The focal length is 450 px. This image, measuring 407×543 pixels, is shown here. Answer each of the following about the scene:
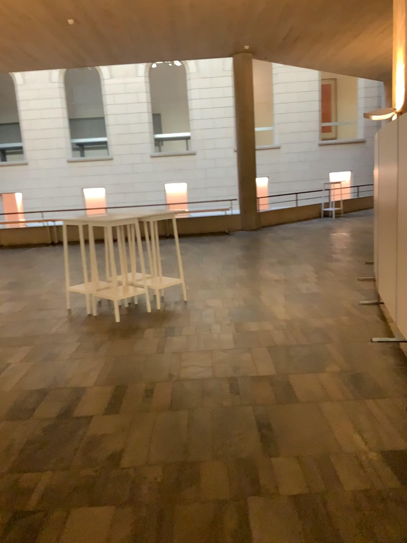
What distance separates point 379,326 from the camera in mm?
4340

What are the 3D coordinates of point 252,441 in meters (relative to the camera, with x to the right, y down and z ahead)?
(0.29, 1.03, 2.65)

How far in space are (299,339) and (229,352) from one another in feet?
2.27

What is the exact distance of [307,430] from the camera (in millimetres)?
2725

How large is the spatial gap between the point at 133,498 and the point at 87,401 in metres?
1.15

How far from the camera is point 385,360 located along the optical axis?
361 centimetres

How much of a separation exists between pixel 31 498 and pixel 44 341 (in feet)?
7.94

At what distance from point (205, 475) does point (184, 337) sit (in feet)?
6.98

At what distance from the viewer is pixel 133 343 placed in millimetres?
4359

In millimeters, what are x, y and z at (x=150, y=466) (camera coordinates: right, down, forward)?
(-284, 1098, 2471)

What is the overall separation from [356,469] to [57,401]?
2.08 meters

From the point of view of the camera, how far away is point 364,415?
285cm

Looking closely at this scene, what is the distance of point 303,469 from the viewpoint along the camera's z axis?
2.37 meters

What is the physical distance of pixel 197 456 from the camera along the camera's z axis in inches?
100

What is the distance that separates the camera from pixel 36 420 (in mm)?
3043

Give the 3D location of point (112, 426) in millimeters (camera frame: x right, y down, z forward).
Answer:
(-578, 1029, 2898)

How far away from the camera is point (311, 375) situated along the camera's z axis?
3457mm
